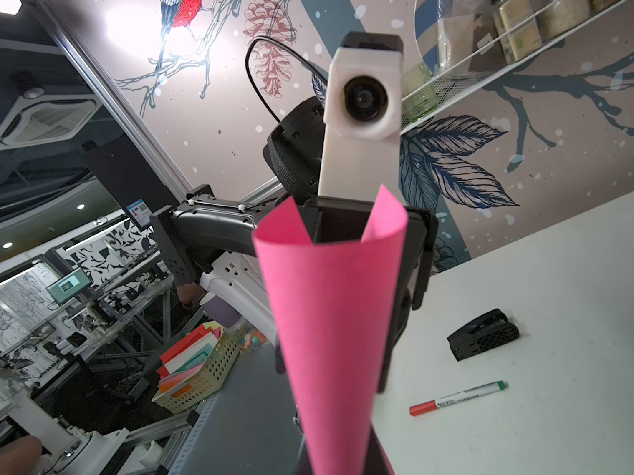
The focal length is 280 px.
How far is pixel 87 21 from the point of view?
2.111 ft

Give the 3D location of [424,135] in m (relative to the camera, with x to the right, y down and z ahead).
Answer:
(0.243, -0.212, 0.610)

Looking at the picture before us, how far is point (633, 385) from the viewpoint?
0.960ft

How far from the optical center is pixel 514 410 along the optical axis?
1.136 ft

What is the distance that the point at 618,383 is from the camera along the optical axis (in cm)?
30.3

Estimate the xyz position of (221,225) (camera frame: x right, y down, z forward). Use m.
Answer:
(-0.108, -0.013, 0.334)

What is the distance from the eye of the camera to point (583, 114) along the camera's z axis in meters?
0.525

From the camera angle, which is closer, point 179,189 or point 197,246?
point 197,246

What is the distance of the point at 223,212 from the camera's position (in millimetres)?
339

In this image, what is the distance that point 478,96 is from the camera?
55.7 cm

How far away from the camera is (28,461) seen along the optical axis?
2.371 feet

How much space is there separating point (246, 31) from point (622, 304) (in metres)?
0.795

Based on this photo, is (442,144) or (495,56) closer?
(495,56)

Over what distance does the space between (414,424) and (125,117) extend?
845 mm

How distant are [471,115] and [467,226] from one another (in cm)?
24.0

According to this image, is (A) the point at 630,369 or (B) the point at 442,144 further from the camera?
(B) the point at 442,144

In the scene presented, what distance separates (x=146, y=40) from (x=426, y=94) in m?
0.607

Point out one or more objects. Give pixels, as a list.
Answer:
- sheet [327,320]
